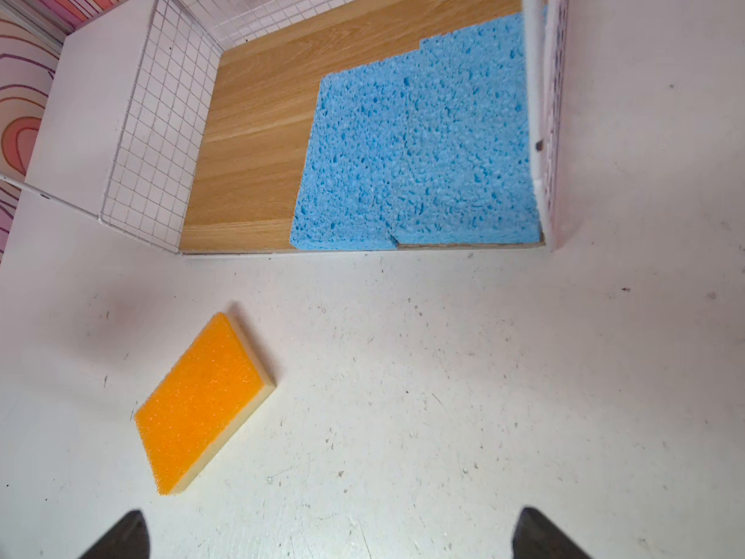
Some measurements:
The gap from the gripper tips to the orange sponge is around 215 mm.
